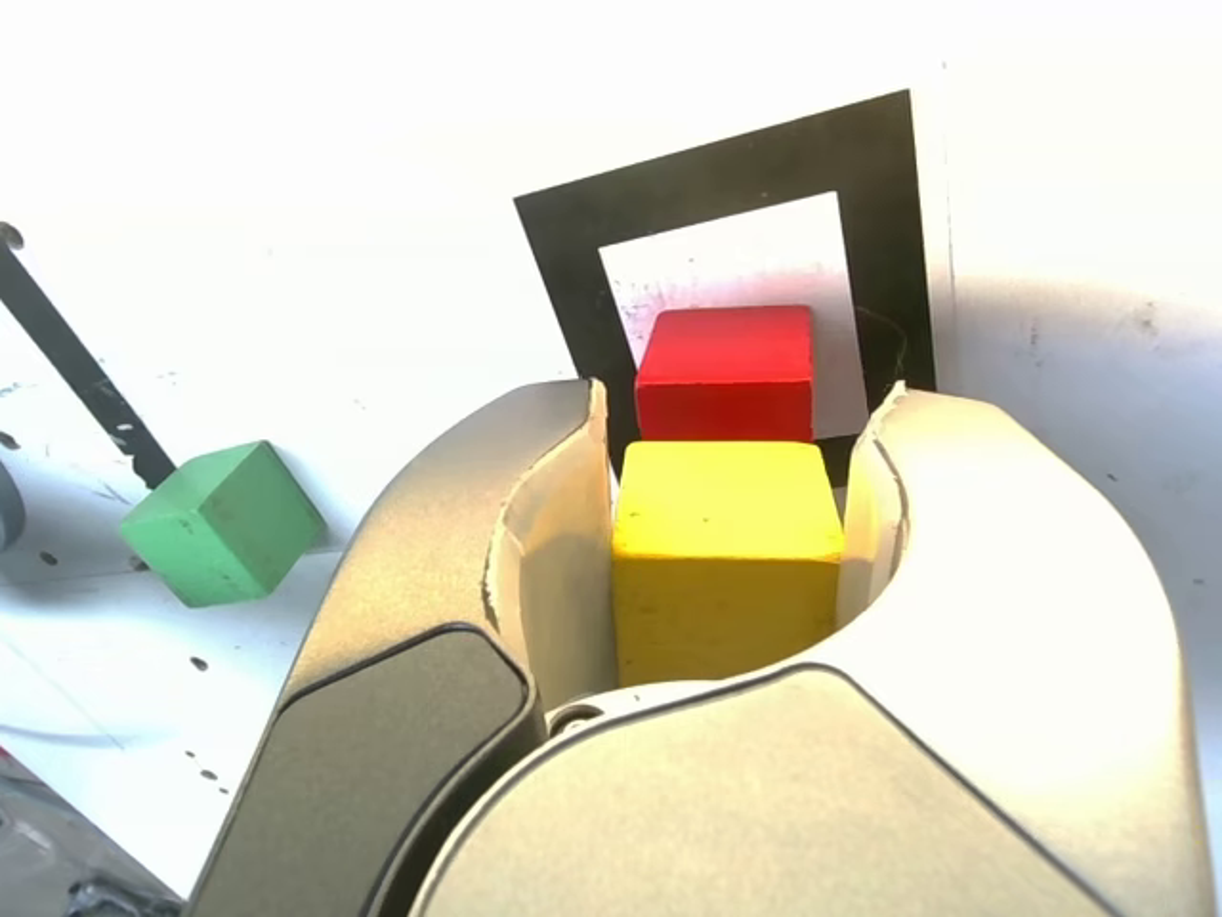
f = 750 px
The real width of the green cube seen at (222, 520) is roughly 6 centimetres.
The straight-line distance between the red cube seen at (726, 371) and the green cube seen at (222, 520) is 17 centimetres.
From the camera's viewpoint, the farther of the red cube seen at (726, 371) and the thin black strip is the thin black strip.
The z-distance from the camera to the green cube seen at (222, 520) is 24 centimetres.
